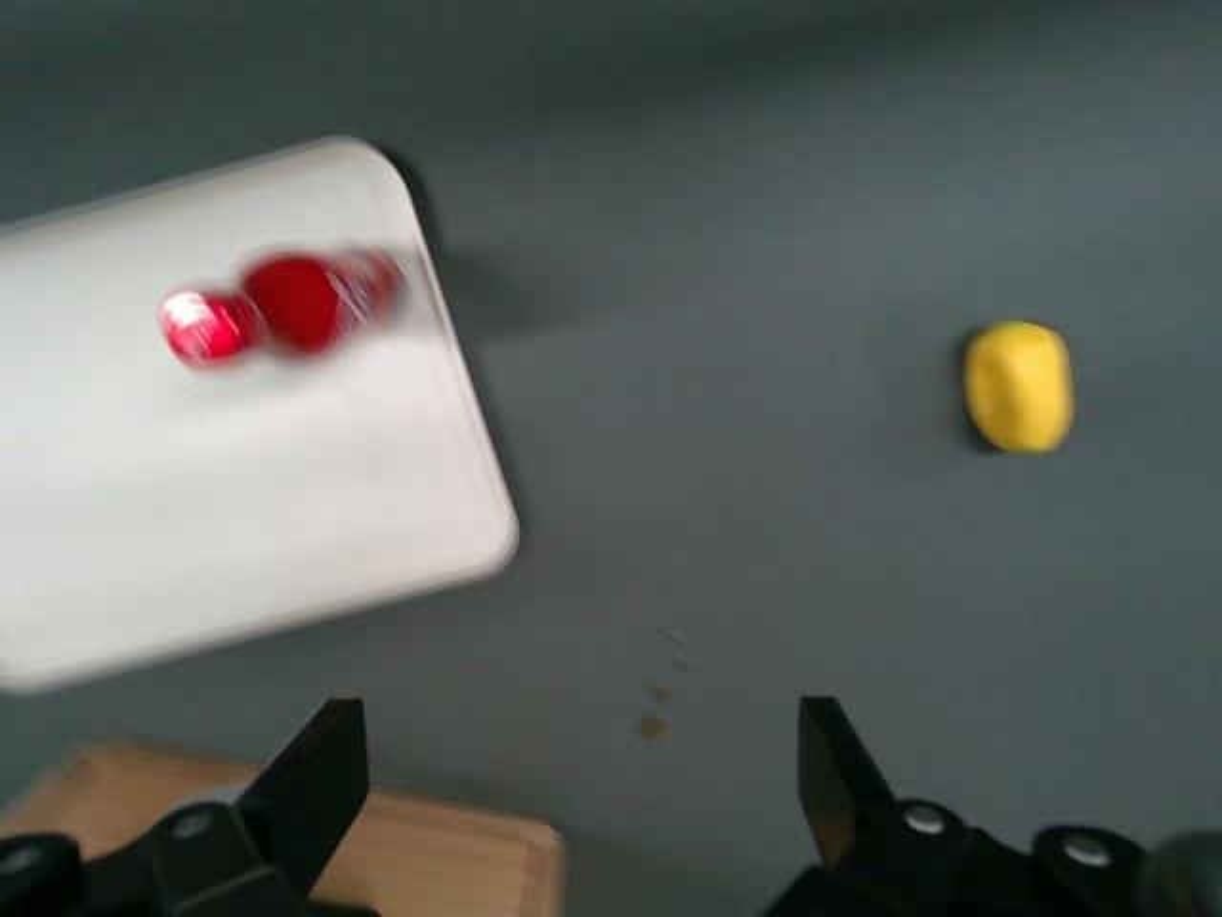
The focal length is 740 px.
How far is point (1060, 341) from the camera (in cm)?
45.4
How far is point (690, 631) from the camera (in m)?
0.501
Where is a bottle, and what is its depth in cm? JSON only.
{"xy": [289, 306], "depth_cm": 28.1}
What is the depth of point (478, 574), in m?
0.480
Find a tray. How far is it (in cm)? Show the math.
Position in the image: (230, 518)
Endpoints: (152, 189), (266, 631)
Apparent size = √((266 - 152)² + (631 - 189)²) = 456 px
True size ≈ 27.8 cm
Distance = focal length × true size / apparent size = 740 × 27.8 / 456 = 45.1 cm
